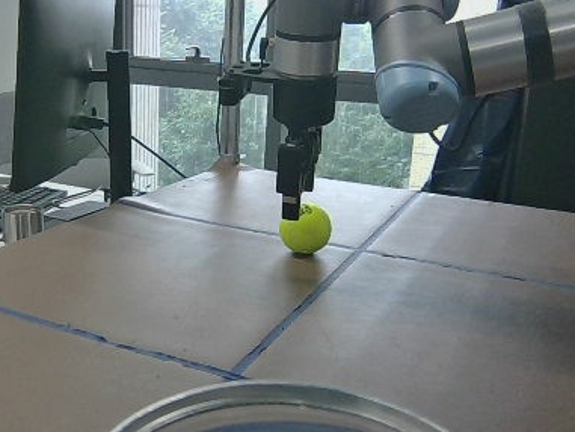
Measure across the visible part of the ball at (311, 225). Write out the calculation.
Real span ~ 6.4 cm
Opposite edges: (287, 245), (327, 214)
Span in the image = sqrt((327 - 287)**2 + (245 - 214)**2) = 51 px
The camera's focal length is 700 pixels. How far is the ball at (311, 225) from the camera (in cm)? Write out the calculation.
Distance from the camera = focal length * real span / span in the image = 700 * 6.4 / 51 = 87.8 cm
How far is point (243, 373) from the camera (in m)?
0.604
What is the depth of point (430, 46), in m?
0.681
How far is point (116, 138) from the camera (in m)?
1.265
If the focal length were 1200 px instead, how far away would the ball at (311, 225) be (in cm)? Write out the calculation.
Distance from the camera = focal length * real span / span in the image = 1200 * 6.4 / 51 = 150.6 cm
